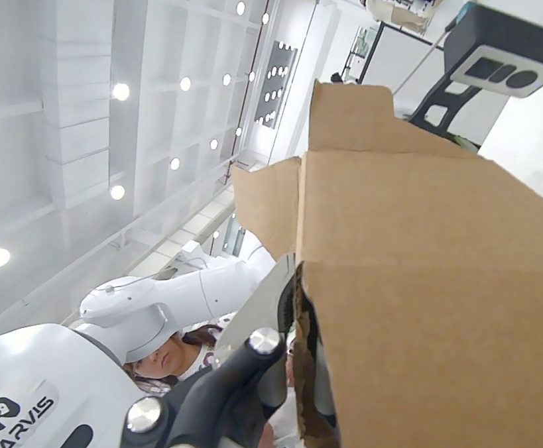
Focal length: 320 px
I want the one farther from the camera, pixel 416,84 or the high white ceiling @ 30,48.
The high white ceiling @ 30,48 is farther.
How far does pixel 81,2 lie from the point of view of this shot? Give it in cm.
390.8cm.
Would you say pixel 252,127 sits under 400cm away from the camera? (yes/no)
No.
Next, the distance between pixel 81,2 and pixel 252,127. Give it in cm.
~350.6cm
